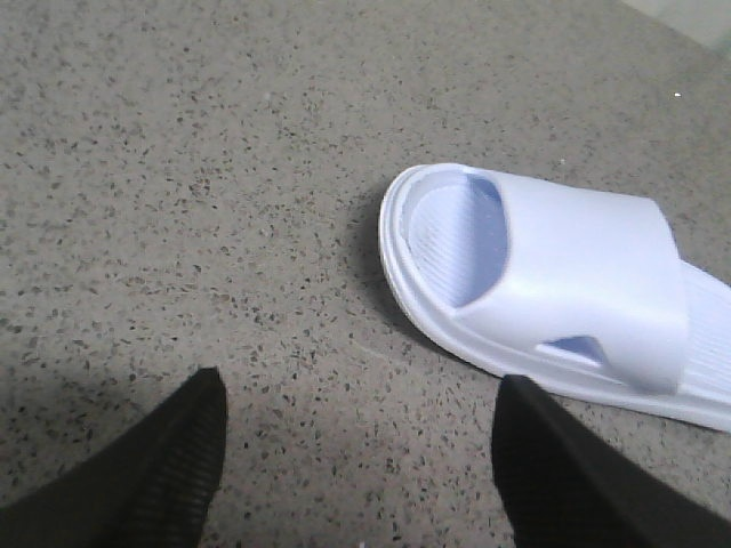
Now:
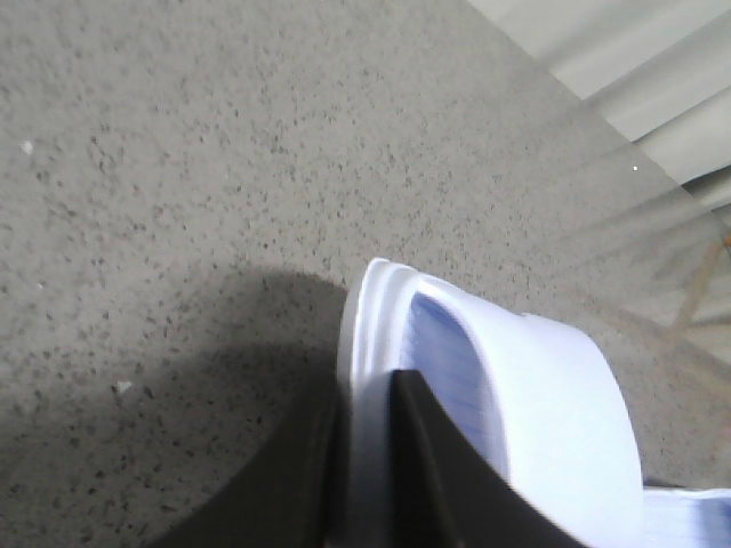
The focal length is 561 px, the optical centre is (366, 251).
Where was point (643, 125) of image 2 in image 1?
out of view
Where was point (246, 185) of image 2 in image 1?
[408, 127]
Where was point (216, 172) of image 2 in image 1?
[386, 117]
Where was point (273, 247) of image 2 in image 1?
hidden
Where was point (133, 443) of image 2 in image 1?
[328, 267]
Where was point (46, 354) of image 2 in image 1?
[277, 206]
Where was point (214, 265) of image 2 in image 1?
[383, 174]
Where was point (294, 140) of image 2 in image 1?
[447, 100]
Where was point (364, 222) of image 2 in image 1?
[509, 161]
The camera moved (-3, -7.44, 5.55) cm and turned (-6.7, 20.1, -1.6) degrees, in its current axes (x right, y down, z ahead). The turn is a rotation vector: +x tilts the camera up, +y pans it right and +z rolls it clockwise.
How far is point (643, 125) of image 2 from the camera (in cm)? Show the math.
Same point in image 1: out of view, so can't triangulate
Depth by eye ≈ 67.2 cm
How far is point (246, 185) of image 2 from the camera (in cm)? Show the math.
Same point in image 1: (408, 127)
Lens distortion: small
With the camera's turn undone = (408, 127) rotated by (6.7, -20.1, 1.6) degrees = (210, 48)
Disparity in y = 48 − 185 = -137 px
Pixels from centre = 48 − 251 = -203 px
Depth = (focal length × move down − pixels from centre × move ahead) ÷ disparity = (561 × (-7.44) − (-203) × 5.55) ÷ (-137) = (-4173.84 − (-1126.65)) ÷ (-137) = -3047.19 ÷ (-137) = 22.2 cm
